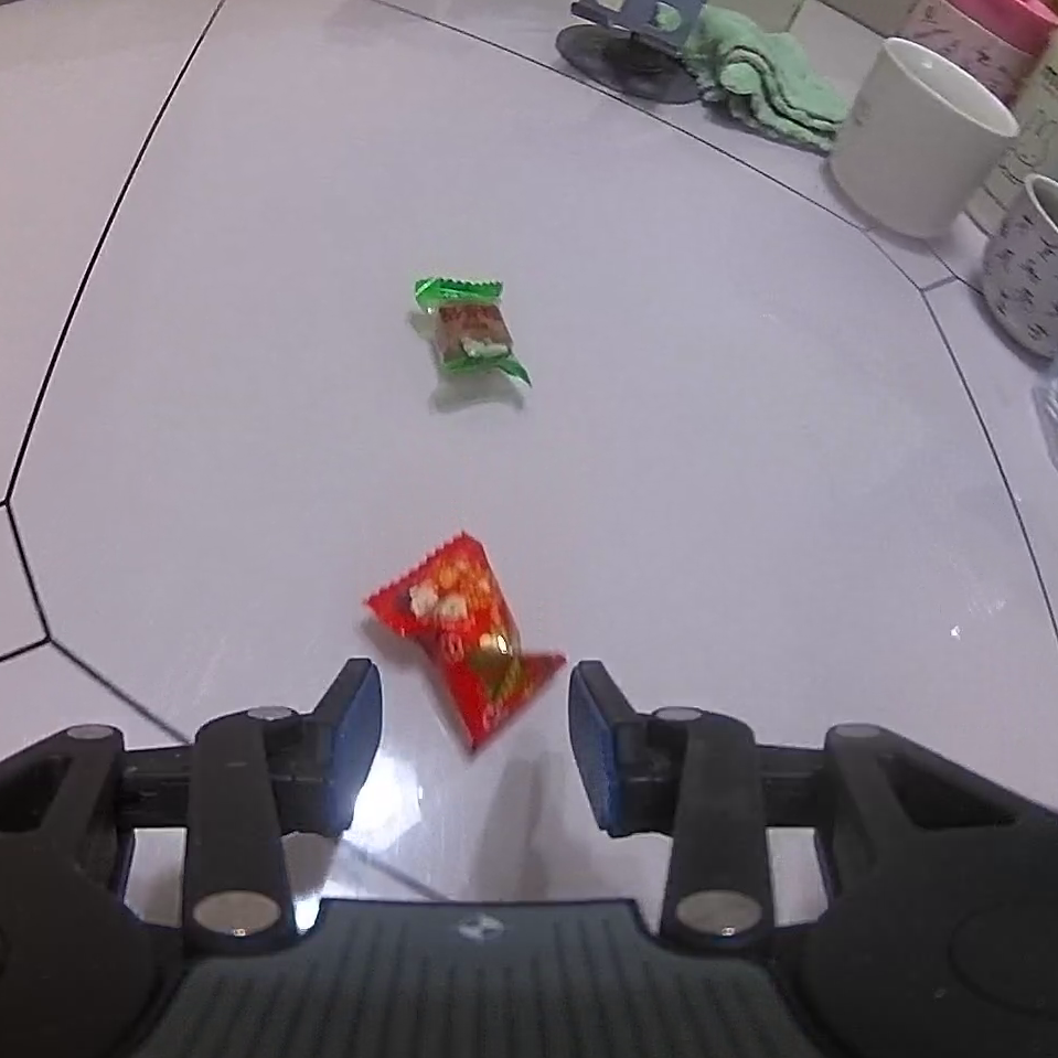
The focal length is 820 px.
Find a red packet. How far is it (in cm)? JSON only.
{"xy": [447, 604], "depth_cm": 19.7}
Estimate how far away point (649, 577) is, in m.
0.238
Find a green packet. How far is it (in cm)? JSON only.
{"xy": [472, 339], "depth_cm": 25.3}
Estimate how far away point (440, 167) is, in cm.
32.9
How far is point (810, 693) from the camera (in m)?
0.227
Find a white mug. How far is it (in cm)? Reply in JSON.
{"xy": [926, 130], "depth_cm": 33.3}
